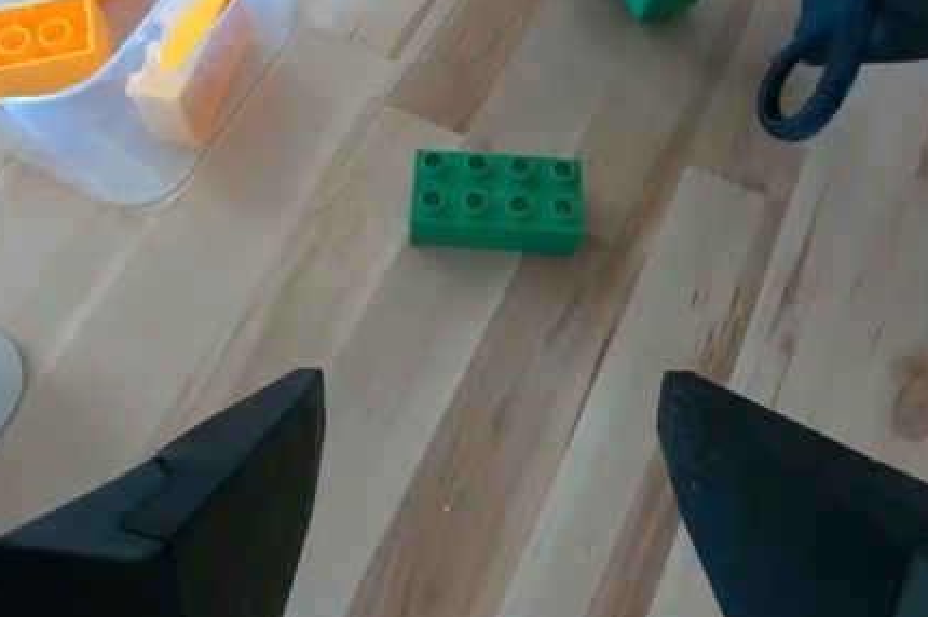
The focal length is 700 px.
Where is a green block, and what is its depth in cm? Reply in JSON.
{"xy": [495, 201], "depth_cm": 26.1}
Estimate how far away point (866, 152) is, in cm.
29.6
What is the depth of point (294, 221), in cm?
28.0
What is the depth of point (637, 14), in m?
0.318
